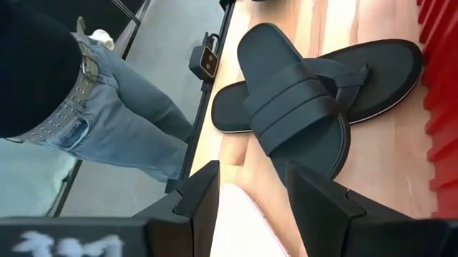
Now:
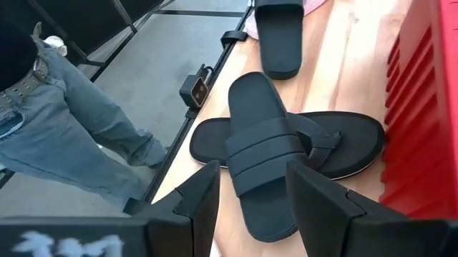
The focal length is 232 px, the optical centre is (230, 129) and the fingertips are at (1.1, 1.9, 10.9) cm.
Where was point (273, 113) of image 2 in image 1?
[287, 61]
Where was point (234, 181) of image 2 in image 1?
[260, 141]
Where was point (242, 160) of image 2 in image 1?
[264, 117]
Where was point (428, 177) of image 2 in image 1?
out of view
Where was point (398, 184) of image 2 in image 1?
[445, 106]
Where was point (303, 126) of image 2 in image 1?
[324, 68]
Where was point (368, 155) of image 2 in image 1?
[404, 83]
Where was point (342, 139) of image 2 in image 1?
[370, 72]
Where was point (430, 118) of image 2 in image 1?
out of view
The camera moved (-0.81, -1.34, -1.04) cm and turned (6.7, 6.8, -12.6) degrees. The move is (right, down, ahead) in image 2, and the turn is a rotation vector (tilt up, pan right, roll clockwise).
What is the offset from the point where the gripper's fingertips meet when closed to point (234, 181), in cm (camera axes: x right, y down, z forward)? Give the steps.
Match in image 1: (260, 141)
Lens distortion: small
Corrected for the turn = (260, 141) rotated by (-6.7, -6.8, 12.6) degrees = (226, 171)
Disparity in y = 171 − 181 = -10 px
Pixels from centre = 171 − 129 = 42 px
Depth = (focal length × move down − pixels from centre × move ahead) ÷ disparity = (232 × (-1.34) − 42 × (-1.04)) ÷ (-10) = (-310.88 − (-43.68)) ÷ (-10) = -267.2 ÷ (-10) = 26.7 cm
Right of the camera = (x − centre x) × depth ÷ focal length = (234 − 230) × 26.7 ÷ 232 = 0.5 cm
Down from the camera = (y − centre y) × depth ÷ focal length = (181 − 129) × 26.7 ÷ 232 = 6.0 cm
Offset = (right, down, depth) − fingertips = (0.5, 6.0, 26.7) − (1.1, 1.9, 10.9) = (-0.6, 4.1, 15.8) cm
If I closed now, would that point be between the fingertips? no
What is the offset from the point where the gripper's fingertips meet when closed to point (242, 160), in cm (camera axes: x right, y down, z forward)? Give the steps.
Match in image 1: (264, 117)
Lens distortion: small
Corrected for the turn = (264, 117) rotated by (-6.7, -6.8, 12.6) degrees = (235, 149)
Disparity in y = 149 − 160 = -11 px
Pixels from centre = 149 − 129 = 20 px
Depth = (focal length × move down − pixels from centre × move ahead) ÷ disparity = (232 × (-1.34) − 20 × (-1.04)) ÷ (-11) = (-310.88 − (-20.8)) ÷ (-11) = -290.08 ÷ (-11) = 26.4 cm
Right of the camera = (x − centre x) × depth ÷ focal length = (242 − 230) × 26.4 ÷ 232 = 1.4 cm
Down from the camera = (y − centre y) × depth ÷ focal length = (160 − 129) × 26.4 ÷ 232 = 3.5 cm
Offset = (right, down, depth) − fingertips = (1.4, 3.5, 26.4) − (1.1, 1.9, 10.9) = (0.3, 1.6, 15.5) cm
If I closed now, would that point be between the fingertips? no
